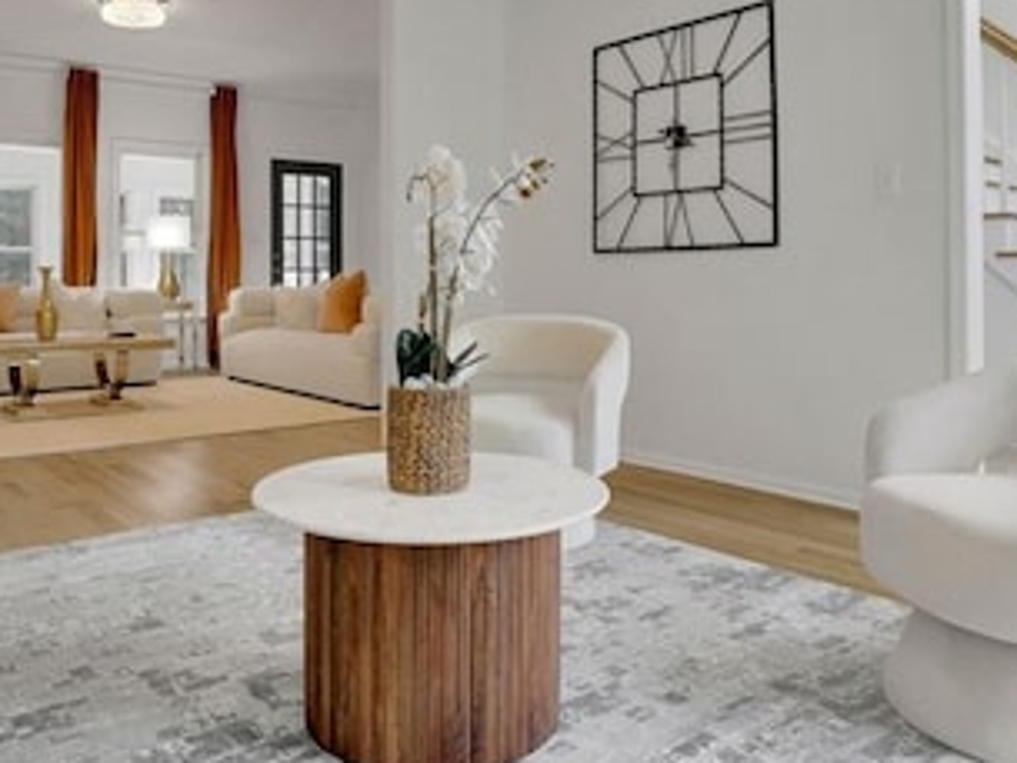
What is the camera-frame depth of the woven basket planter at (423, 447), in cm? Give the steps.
Edges: (428, 385), (428, 496)
Actual size parallel to the image plane: about 21.8 cm
Apparent size = 496 - 385 = 111 px
Focal length: about 940 px
Depth = focal length * actual size / apparent size = 940 * 21.8 / 111 = 184.6 cm
